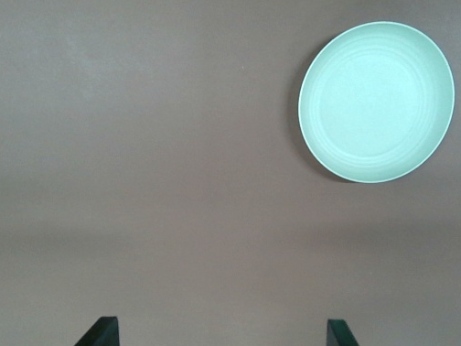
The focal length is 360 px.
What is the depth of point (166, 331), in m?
0.628
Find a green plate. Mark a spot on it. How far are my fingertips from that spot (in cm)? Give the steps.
Where the fingertips would meet: pixel (225, 327), depth ≈ 16.4 cm
Green plate: pixel (376, 107), depth ≈ 52.3 cm
Forward = object depth - fingertip depth = 52.3 - 16.4 = 35.9 cm
Right of the fingertips ≈ 19.9 cm
Down from the fingertips ≈ -19.4 cm
Distance = √(forward² + right² + down²) = √(35.9² + 19.9² + (-19.4)²) = 45.4 cm
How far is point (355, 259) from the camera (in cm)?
59.0
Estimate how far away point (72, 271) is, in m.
0.597
